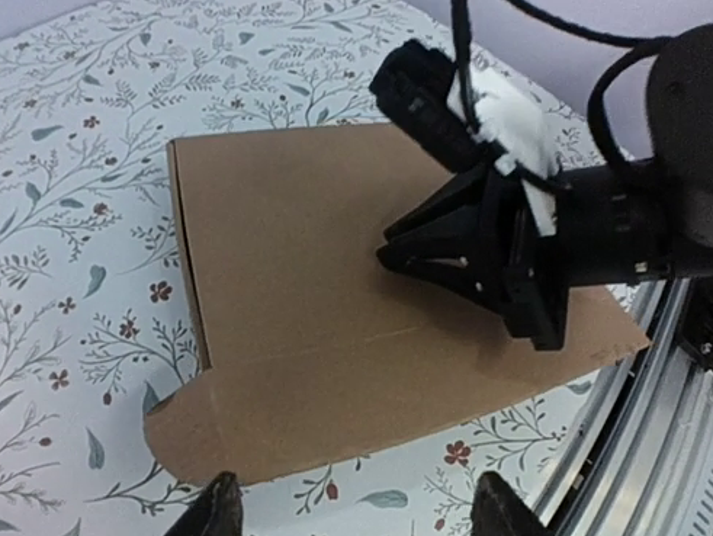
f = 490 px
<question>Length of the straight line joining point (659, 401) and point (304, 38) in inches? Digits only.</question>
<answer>21.2</answer>
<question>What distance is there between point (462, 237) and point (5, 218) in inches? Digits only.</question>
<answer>13.6</answer>
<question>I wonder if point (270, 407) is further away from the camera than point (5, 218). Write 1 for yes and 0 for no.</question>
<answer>0</answer>
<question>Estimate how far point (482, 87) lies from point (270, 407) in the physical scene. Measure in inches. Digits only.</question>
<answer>6.7</answer>
